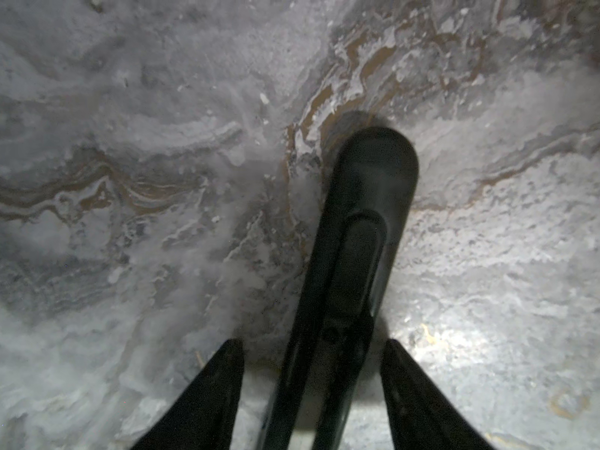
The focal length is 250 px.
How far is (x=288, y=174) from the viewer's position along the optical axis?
9.1cm

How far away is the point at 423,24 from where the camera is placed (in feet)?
0.266

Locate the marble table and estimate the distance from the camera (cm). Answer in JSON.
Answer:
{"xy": [113, 156], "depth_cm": 9.6}

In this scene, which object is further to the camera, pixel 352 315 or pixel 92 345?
pixel 92 345

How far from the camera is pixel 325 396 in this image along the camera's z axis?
93 millimetres

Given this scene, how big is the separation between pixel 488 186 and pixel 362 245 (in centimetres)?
5.1

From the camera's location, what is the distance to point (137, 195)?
0.097 meters

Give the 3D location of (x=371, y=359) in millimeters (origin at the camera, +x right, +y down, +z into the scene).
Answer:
(27, 48, 97)

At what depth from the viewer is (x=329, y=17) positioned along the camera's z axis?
0.083 metres

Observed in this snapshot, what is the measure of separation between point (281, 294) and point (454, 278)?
0.211 ft

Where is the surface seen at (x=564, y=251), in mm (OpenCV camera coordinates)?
(95, 9, 86)

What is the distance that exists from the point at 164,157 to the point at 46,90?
4.9 centimetres

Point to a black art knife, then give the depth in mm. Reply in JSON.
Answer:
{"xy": [363, 218], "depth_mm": 80}

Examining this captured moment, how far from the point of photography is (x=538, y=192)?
0.277 ft

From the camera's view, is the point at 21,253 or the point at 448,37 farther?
the point at 21,253

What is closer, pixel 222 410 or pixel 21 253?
pixel 222 410

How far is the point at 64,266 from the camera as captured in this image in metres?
0.103

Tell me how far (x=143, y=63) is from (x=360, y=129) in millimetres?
80

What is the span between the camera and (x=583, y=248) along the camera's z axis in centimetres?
8.6
